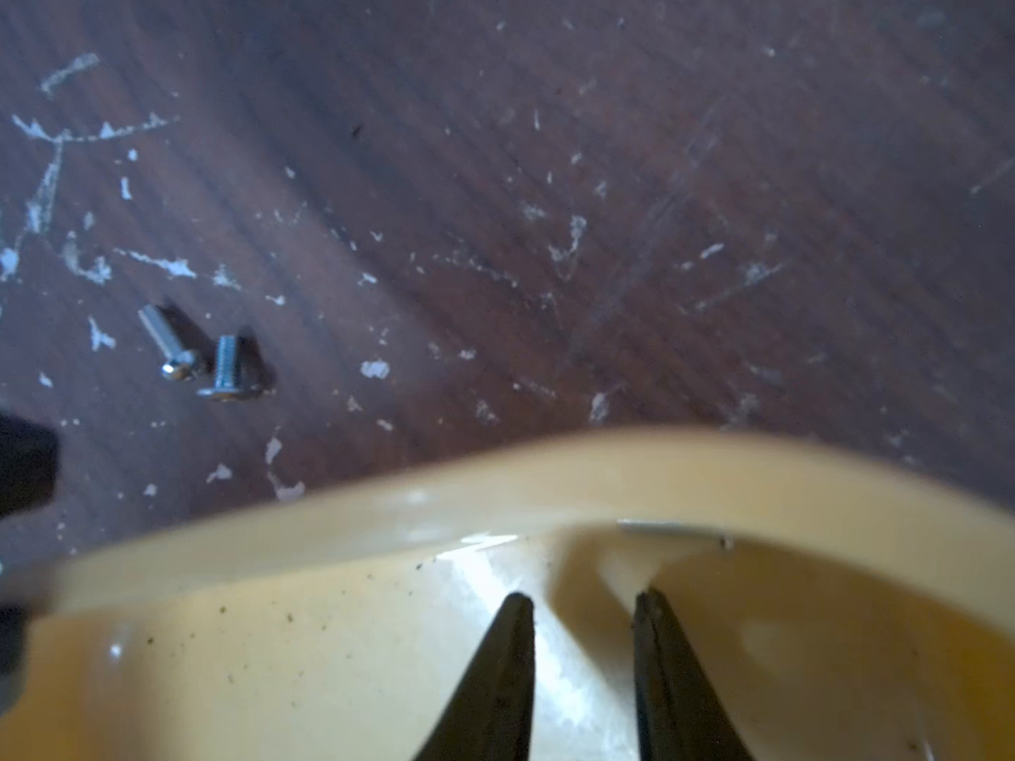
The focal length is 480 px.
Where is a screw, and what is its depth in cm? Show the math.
Pixel: (181, 365)
Edge pixels: (159, 309), (187, 379)
Apparent size = √((187 - 159)² + (379 - 309)²) = 75 px
True size ≈ 1.9 cm
Depth = focal length × true size / apparent size = 480 × 1.9 / 75 = 12.2 cm
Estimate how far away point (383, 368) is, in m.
0.113
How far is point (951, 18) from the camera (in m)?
0.078
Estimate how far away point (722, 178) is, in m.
0.089
